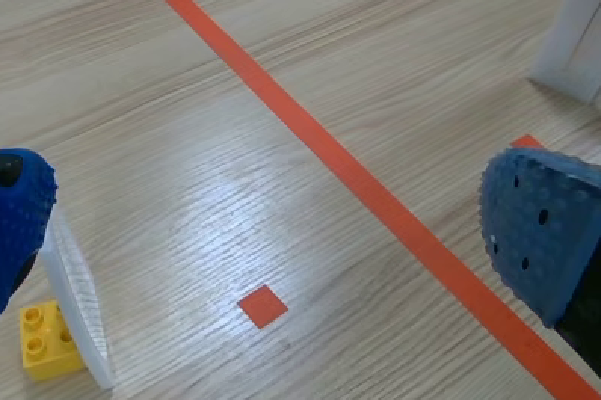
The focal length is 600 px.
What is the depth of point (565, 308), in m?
0.09
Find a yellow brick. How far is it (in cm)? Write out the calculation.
Pixel: (50, 353)
Edge pixels: (36, 306), (56, 375)
Size in pixels = √((56 − 36)² + (375 − 306)²) = 72 px
True size ≈ 3.5 cm
Depth = focal length × true size / size in pixels = 600 × 3.5 / 72 = 29.2 cm
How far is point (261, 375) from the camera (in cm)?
29.4
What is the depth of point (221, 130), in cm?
40.7
